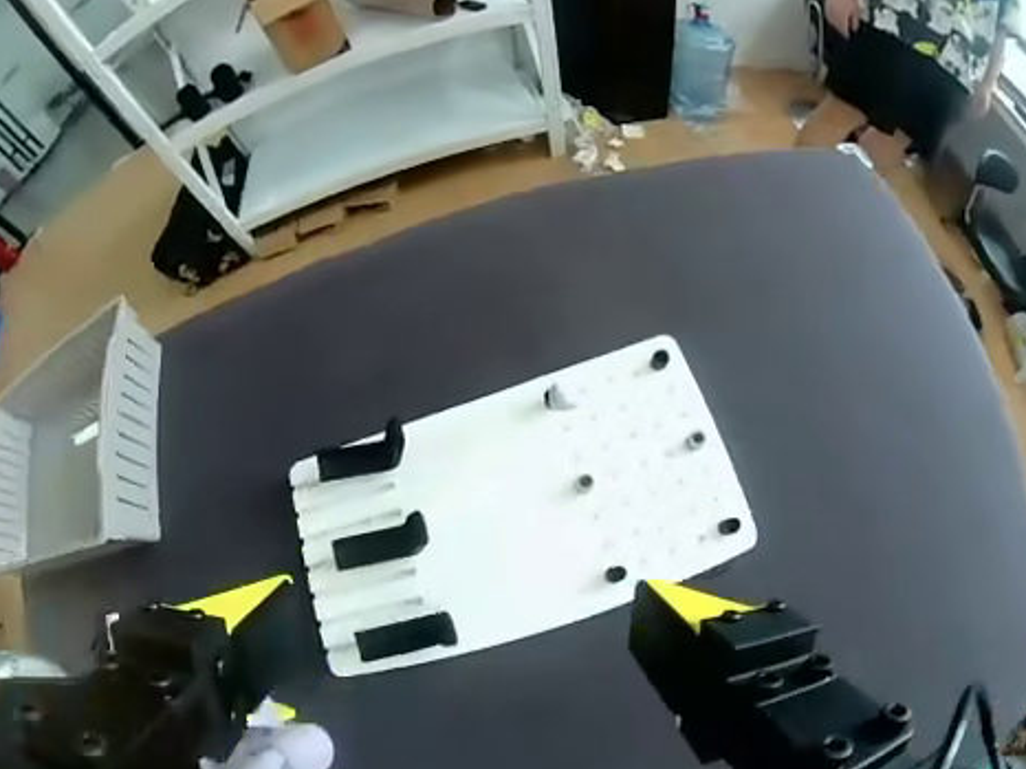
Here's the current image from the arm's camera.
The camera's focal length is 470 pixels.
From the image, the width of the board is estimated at 16 cm.
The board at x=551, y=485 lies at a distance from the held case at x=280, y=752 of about 22 cm.
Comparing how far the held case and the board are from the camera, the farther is the board.
